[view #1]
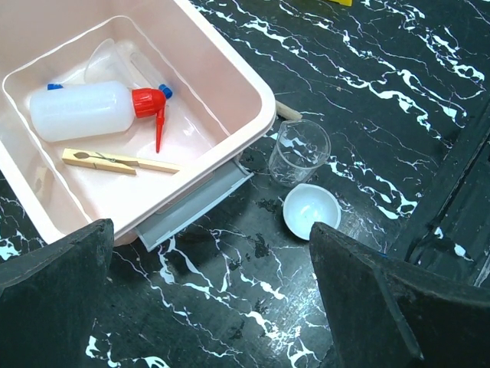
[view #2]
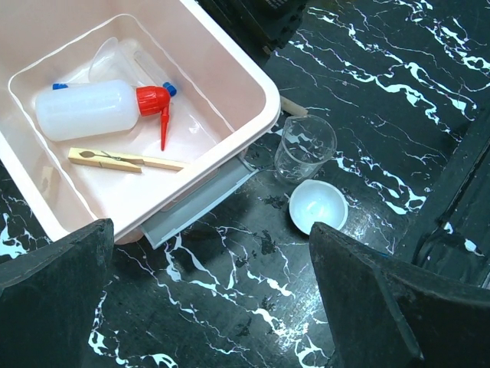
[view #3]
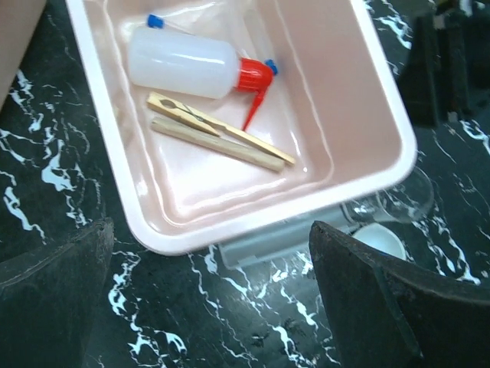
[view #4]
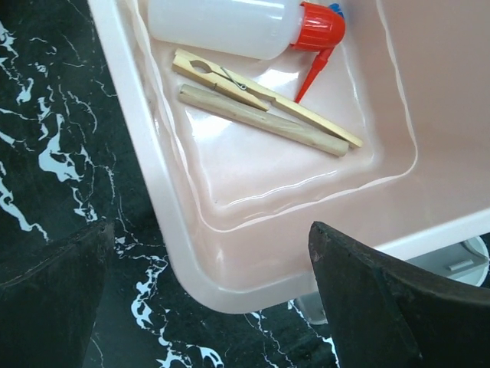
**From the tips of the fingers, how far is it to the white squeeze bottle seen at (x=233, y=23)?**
16.4 centimeters

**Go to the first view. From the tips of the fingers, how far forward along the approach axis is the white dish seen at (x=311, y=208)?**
14.3 centimeters

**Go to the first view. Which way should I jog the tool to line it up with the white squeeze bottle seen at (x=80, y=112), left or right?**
Left

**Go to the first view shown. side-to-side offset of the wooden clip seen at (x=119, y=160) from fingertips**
Left by 11.2 centimeters

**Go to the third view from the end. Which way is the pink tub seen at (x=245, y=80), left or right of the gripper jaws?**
Right

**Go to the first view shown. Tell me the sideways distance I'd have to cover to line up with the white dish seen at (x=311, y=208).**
Right by 11.3 centimeters

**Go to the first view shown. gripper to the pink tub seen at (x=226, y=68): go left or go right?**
Right

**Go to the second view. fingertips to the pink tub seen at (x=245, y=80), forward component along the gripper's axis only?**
17.4 centimeters

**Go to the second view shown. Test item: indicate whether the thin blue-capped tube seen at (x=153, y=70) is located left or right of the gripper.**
Left

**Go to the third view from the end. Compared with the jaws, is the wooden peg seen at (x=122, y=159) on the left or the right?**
Left

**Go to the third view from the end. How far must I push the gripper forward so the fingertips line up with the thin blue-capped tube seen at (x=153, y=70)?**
31.9 centimeters

